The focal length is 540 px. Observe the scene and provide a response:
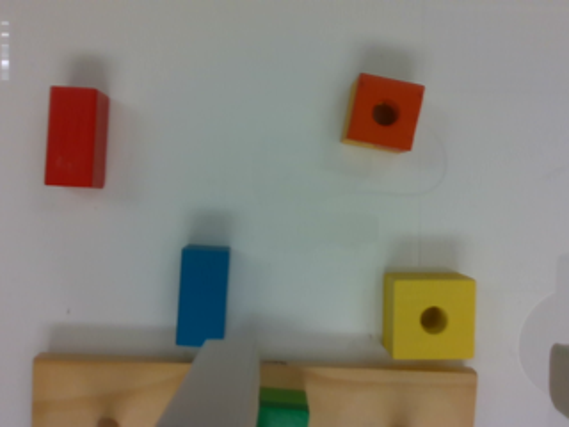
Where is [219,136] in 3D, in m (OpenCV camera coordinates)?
(-0.044, -0.050, 0.358)

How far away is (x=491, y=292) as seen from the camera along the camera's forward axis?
36.6cm

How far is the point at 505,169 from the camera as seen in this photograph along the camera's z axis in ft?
1.191

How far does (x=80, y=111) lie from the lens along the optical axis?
0.328m

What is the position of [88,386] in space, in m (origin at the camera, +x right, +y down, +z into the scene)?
(-0.124, 0.109, 0.344)

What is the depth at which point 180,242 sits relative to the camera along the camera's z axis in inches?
14.17

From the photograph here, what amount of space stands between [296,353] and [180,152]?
0.154 metres

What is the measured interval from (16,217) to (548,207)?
0.349m

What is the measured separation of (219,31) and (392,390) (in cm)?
25.6

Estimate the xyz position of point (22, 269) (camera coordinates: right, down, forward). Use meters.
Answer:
(-0.172, 0.037, 0.358)

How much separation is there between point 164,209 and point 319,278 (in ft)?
0.368

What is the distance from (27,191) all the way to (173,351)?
0.141 m

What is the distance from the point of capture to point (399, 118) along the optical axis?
33.0 cm

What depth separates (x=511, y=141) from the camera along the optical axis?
362mm

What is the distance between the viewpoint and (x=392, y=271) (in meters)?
0.364

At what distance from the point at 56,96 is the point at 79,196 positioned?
66 mm

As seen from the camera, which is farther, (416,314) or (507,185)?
(507,185)

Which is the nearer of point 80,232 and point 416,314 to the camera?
point 416,314

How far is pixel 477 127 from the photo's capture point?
0.361 metres

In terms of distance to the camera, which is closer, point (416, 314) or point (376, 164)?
point (416, 314)

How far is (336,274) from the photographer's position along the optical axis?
363mm
